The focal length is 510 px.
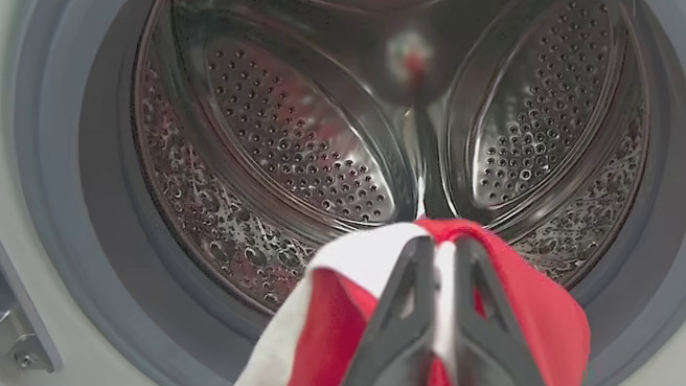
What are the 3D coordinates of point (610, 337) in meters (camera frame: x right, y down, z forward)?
(0.148, 0.082, 0.263)

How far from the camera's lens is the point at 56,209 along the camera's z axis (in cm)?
26.4

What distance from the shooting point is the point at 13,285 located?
0.918 feet

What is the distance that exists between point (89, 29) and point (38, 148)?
0.062m

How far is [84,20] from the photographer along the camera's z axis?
21.9cm

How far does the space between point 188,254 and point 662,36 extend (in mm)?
285

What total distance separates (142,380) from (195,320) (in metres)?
0.041

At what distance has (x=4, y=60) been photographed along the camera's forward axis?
0.764 feet

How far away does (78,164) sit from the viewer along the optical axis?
256mm

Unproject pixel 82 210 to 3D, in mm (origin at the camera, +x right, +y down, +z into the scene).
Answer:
(-120, 9, 267)

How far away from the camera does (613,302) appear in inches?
10.48

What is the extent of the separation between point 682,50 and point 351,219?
43.7cm

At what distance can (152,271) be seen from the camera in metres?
0.309

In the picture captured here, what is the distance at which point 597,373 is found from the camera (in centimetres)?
27.0

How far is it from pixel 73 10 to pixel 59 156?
0.068 meters

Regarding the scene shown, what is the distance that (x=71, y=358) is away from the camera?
303mm

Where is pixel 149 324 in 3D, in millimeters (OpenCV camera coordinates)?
(-100, 70, 291)
